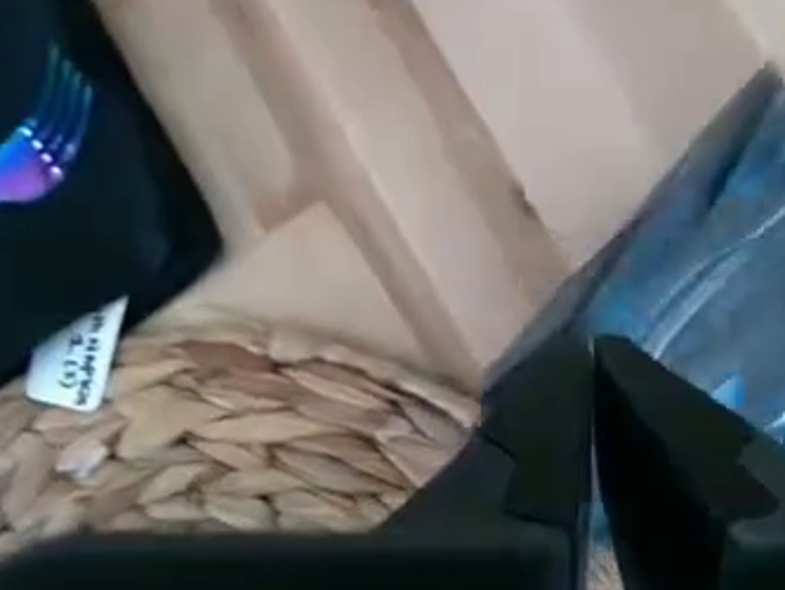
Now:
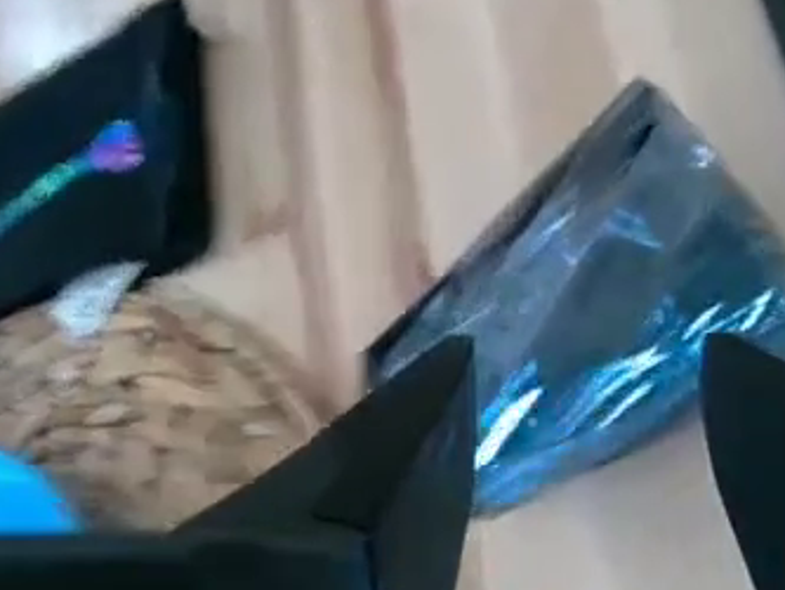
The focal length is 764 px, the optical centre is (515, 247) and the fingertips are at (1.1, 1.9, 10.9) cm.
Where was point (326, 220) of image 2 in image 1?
[372, 177]
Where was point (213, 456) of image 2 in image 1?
[347, 478]
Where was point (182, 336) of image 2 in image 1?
[238, 363]
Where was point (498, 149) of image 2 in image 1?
[569, 56]
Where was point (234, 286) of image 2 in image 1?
[277, 287]
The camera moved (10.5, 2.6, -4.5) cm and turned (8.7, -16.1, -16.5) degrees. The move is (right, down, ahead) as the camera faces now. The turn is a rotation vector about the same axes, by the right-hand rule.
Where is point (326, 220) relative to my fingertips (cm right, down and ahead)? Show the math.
Same point in image 1: (372, 177)
Lens distortion: small
Without the rotation = (372, 177) rotated by (-8.7, 16.1, 16.5) degrees = (595, 286)
Disparity in x = 595 - 326 = 269 px
Pixels from centre = 595 - 515 = 80 px
Depth = (focal length * move right - pixels from centre * move ahead) / disparity = (764 * 10.5 - 80 * (-4.5)) / 269 = (8022 - (-360)) / 269 = 8382 / 269 = 31.2 cm
Right of the camera = (x - centre x) * depth / focal length = (326 - 515) * 31.2 / 764 = -7.7 cm
Down from the camera = (y - centre y) * depth / focal length = (220 - 247) * 31.2 / 764 = -1.1 cm
From the fingertips = (right, down, depth) - fingertips = (-7.7, -1.1, 31.2) - (1.1, 1.9, 10.9) = (-8.8, -3.0, 20.3) cm
Between the fingers? no
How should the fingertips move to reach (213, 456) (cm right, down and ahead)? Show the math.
Same point in image 1: (347, 478)
Lens distortion: small
Without the rotation = (347, 478) rotated by (-8.7, 16.1, 16.5) degrees = (482, 571)
Disparity in x = 482 - 213 = 269 px
Pixels from centre = 482 - 515 = -33 px
Depth = (focal length * move right - pixels from centre * move ahead) / disparity = (764 * 10.5 - (-33) * (-4.5)) / 269 = (8022 - 148.5) / 269 = 7873.5 / 269 = 29.3 cm
Right of the camera = (x - centre x) * depth / focal length = (213 - 515) * 29.3 / 764 = -11.6 cm
Down from the camera = (y - centre y) * depth / focal length = (456 - 247) * 29.3 / 764 = 8.0 cm
From the fingertips = (right, down, depth) - fingertips = (-11.6, 8.0, 29.3) - (1.1, 1.9, 10.9) = (-12.7, 6.1, 18.4) cm
Between the fingers? no
